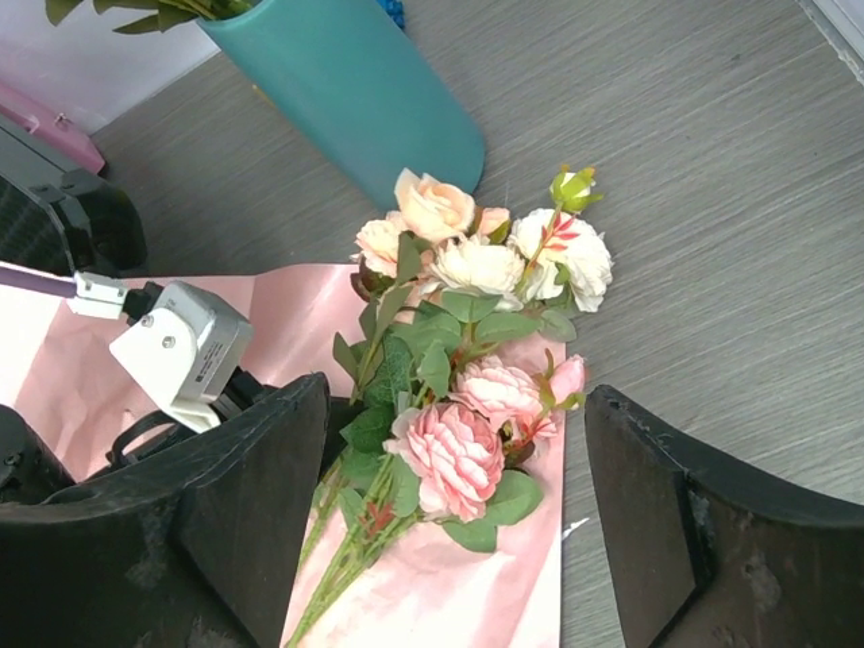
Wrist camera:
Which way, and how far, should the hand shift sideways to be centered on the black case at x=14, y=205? It's 0.280 meters to the left.
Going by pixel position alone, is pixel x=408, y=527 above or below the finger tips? Pixel x=408, y=527 appears below the finger tips in the photo.
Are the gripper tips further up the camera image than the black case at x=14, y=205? No.
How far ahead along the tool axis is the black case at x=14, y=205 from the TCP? I'd say 0.204 meters.
